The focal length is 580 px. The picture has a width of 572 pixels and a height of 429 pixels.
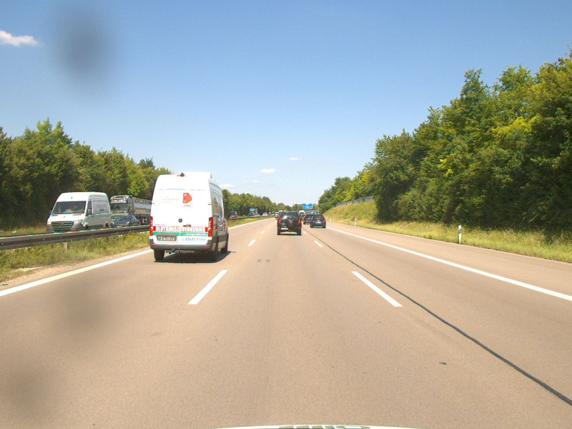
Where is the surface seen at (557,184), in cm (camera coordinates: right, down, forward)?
(1389, -146, 2932)

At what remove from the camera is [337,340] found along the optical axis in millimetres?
7033

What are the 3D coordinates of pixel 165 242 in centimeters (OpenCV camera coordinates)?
(-333, 73, 1604)

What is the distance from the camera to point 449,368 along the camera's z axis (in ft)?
19.2

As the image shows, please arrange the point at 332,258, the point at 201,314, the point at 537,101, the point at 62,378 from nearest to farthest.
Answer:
the point at 62,378
the point at 201,314
the point at 332,258
the point at 537,101

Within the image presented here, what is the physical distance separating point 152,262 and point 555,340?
40.2 ft

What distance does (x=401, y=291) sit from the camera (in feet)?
38.2

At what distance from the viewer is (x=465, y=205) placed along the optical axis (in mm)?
42366

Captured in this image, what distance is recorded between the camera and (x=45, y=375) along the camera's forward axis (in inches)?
213

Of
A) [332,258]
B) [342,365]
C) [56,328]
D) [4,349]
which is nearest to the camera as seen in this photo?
[342,365]

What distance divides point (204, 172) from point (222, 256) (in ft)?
10.0

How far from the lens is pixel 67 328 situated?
7.60 m

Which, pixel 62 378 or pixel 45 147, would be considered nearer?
pixel 62 378

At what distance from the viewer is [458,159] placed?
42378 millimetres

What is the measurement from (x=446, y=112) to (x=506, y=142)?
48.0ft

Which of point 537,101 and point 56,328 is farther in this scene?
point 537,101

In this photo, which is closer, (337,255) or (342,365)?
(342,365)

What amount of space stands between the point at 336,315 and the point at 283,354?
8.37 ft

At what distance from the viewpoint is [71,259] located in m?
17.6

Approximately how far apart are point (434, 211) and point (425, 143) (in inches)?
465

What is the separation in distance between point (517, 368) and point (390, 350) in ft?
4.46

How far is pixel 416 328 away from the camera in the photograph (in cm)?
773

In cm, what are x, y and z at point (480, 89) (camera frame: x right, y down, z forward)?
(1522, -931, 4491)
